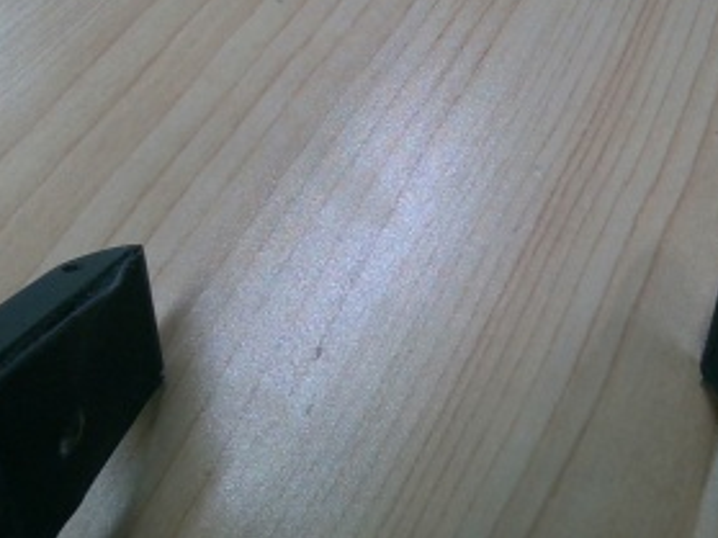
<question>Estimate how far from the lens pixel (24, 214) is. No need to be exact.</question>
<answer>11 centimetres.</answer>
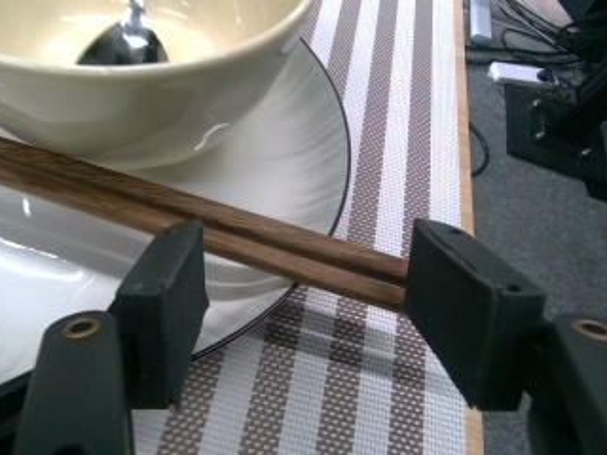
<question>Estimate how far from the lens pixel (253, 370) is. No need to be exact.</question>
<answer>13 centimetres.</answer>
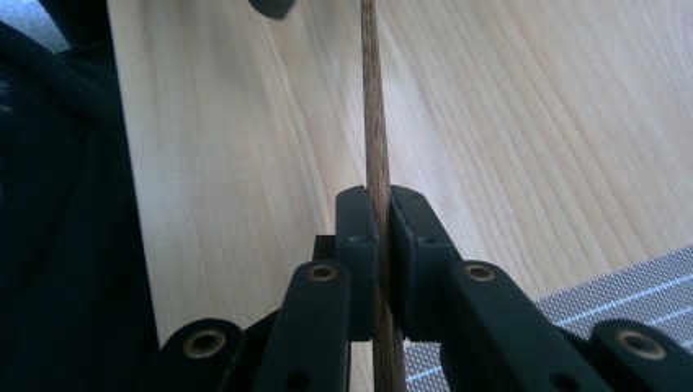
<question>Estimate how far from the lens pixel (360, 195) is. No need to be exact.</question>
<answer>10 centimetres.</answer>
